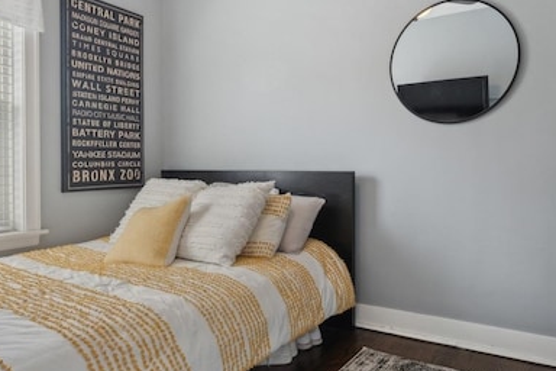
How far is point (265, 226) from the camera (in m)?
2.564
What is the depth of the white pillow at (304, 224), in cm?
269.3
